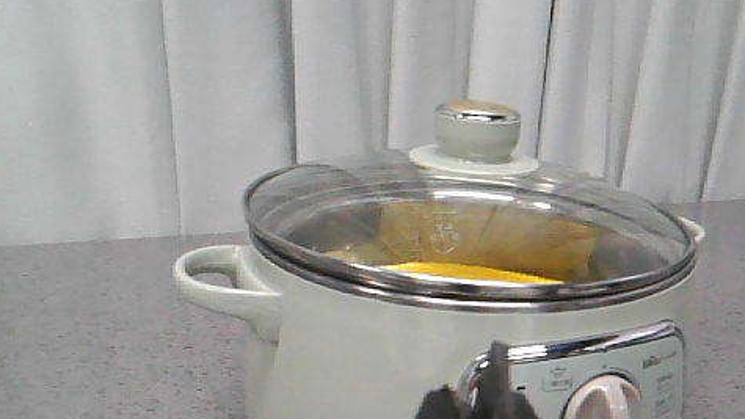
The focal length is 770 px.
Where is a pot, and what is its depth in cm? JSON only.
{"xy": [380, 273], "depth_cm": 31.8}
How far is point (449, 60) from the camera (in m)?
0.85
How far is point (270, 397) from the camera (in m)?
0.37
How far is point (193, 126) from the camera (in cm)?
74.9
